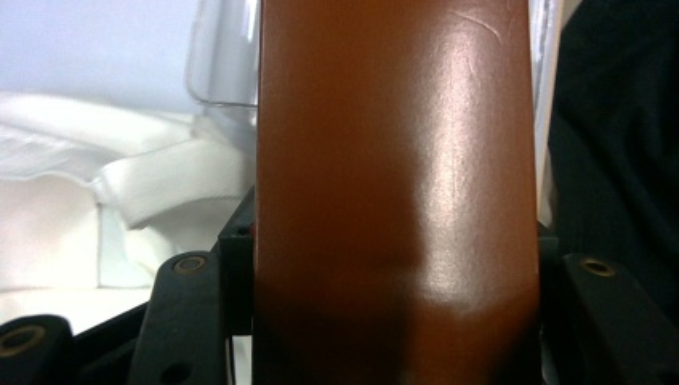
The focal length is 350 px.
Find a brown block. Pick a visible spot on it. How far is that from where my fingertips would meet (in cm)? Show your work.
Where the fingertips would meet: pixel (369, 215), depth ~ 11.4 cm
Brown block: pixel (393, 185), depth ~ 6.8 cm
Forward = object depth - fingertip depth = 6.8 - 11.4 = -4.6 cm
Right of the fingertips ~ 0.1 cm
Down from the fingertips ~ -0.9 cm
Total distance = sqrt(forward**2 + right**2 + down**2) = sqrt((-4.6)**2 + 0.1**2 + (-0.9)**2) = 4.7 cm
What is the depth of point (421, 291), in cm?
6.7
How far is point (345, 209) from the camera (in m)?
0.069
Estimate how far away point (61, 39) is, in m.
0.240
